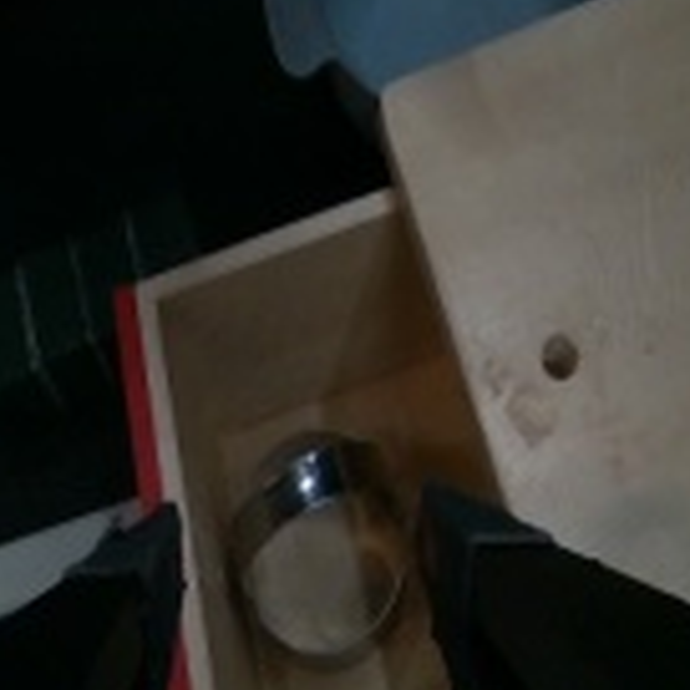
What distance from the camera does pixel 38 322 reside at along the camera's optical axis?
0.976ft

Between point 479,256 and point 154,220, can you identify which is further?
point 154,220

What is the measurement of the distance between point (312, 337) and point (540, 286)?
9.4 centimetres

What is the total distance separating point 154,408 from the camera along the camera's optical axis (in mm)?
219

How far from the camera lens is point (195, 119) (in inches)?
14.91

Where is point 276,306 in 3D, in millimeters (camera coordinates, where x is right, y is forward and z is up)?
(-22, 258, 9)

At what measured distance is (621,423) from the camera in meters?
0.194

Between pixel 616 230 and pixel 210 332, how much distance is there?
122 millimetres

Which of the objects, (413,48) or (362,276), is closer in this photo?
(362,276)

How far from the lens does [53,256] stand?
0.307m

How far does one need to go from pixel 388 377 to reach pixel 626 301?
4.92 inches

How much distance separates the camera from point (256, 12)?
1.310ft

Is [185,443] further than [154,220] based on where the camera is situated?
No

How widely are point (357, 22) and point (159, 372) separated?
19.1cm

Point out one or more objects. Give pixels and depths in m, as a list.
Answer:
- open drawer (266,322): 0.262 m

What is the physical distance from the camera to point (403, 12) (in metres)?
0.375

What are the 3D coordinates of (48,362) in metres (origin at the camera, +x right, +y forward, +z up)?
(-0.112, 0.293, -0.005)

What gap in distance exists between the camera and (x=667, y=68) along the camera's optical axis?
23.1cm
